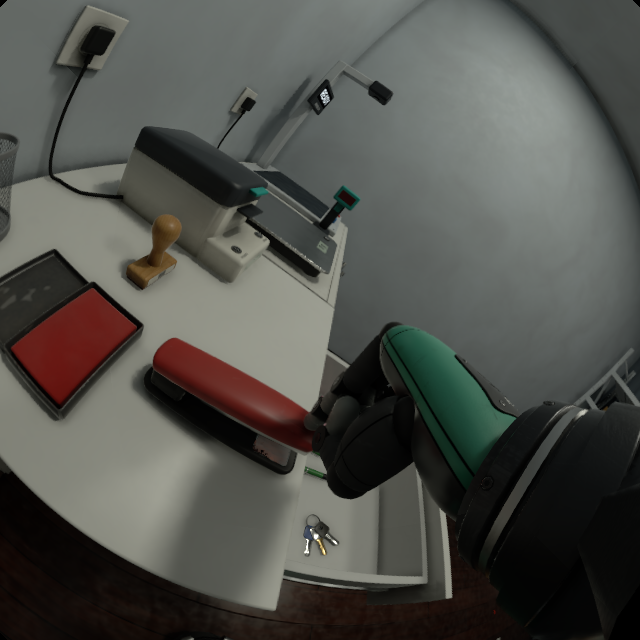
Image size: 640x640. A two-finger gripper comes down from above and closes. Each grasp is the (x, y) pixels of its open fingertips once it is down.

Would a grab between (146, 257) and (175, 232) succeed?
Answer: Yes

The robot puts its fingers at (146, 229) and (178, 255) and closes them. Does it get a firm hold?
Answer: Yes

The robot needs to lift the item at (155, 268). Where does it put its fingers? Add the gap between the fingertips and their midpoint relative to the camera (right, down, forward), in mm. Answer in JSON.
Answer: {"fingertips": [[147, 229], [179, 255]], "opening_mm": 50, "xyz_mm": [-163, -81, 238]}

